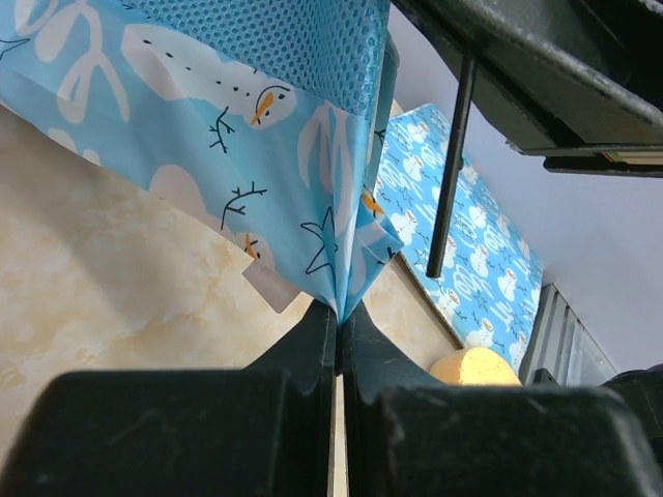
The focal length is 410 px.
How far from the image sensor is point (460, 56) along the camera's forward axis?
10.2 cm

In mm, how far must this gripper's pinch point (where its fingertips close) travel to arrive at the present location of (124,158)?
100

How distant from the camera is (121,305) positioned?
22.6 centimetres

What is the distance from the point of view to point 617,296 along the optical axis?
62.3cm

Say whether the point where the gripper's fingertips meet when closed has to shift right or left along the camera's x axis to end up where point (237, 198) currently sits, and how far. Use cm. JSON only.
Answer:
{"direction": "left", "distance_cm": 3.4}

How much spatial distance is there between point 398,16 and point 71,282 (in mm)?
610

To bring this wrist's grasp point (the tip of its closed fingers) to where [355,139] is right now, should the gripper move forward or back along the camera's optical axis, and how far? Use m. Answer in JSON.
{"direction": "back", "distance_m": 0.036}

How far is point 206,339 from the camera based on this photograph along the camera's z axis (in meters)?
0.249

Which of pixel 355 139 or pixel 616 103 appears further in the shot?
pixel 355 139

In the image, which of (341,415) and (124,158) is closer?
(341,415)

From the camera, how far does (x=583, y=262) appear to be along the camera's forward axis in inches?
24.84

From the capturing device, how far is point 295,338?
0.097m

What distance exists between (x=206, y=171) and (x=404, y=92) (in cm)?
59.8

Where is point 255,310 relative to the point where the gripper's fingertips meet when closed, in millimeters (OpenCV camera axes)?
(-58, 23, 133)

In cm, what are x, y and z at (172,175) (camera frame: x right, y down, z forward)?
(-6.0, -2.7, 14.8)

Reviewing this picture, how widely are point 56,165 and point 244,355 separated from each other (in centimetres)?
16.2

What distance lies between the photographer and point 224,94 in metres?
0.137

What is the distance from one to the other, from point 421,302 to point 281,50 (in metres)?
0.320

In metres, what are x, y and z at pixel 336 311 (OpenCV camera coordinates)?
(0.000, 0.018, 0.116)

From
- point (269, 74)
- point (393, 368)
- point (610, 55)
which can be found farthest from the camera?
point (269, 74)

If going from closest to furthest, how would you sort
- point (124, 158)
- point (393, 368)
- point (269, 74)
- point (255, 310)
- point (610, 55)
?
point (393, 368)
point (610, 55)
point (269, 74)
point (124, 158)
point (255, 310)

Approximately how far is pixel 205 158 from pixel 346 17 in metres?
0.065

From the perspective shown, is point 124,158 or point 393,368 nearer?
point 393,368

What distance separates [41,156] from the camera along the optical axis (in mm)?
236

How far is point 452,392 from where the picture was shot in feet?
0.108

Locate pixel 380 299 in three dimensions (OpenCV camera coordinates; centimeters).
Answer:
(4.0, 4.6, 37.3)
